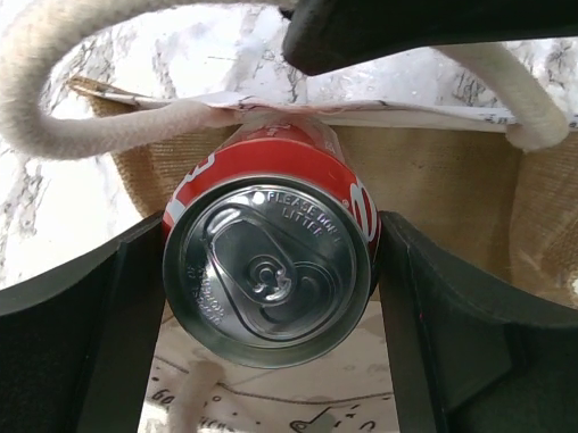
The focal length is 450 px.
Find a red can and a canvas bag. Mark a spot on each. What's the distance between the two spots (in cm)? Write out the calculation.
Red can: at (273, 223), depth ≈ 11.2 cm
Canvas bag: at (498, 197), depth ≈ 28.6 cm
Difference in the image plane ≈ 13.6 cm
Depth difference = 28.6 - 11.2 = 17.4 cm
Straight-line distance = √(difference in the image plane² + depth difference²) = √(13.6² + 17.4²) = 22.1 cm
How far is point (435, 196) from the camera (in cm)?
29.4
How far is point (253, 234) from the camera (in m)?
0.112
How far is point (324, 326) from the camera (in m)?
0.119
